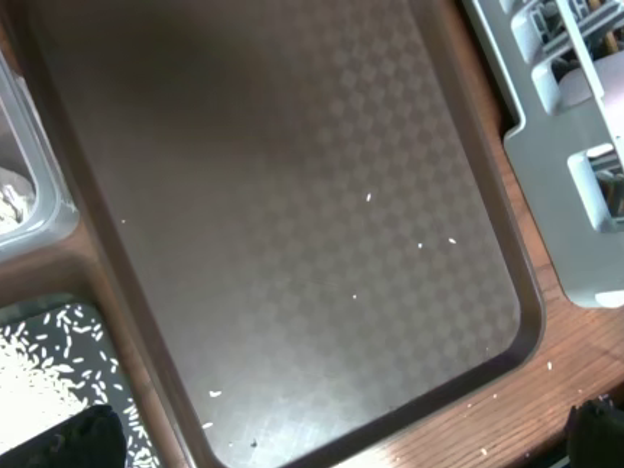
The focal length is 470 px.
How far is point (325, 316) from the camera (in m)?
0.35
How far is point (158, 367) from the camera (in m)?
0.32
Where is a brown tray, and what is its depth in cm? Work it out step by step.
Pixel: (262, 128)
Opposite edges: (109, 261), (470, 107)
Size in pixels = √((470 - 109)² + (261 - 107)²) = 392 px
Real size ≈ 29.8 cm
Distance = focal length × real size / size in pixels = 470 × 29.8 / 392 = 35.7 cm
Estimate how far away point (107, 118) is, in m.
0.32
